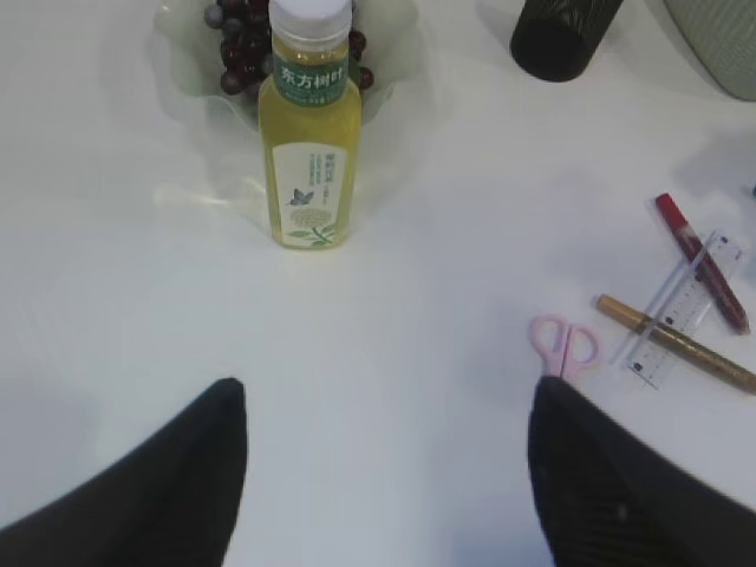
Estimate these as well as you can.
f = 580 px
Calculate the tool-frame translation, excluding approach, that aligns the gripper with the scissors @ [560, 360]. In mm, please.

right 129 millimeters; down 146 millimeters

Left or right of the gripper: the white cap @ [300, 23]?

left

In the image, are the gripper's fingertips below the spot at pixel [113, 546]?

no

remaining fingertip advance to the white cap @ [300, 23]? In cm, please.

approximately 19.9 centimeters

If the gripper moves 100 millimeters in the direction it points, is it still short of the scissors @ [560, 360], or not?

yes

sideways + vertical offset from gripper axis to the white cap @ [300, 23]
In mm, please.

left 41 millimeters; up 80 millimeters

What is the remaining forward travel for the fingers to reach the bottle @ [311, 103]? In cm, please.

approximately 22.9 centimeters

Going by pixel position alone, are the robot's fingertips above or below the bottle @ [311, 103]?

below

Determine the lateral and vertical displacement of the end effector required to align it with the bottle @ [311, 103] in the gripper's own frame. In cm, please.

left 4.1 centimeters; up 4.0 centimeters

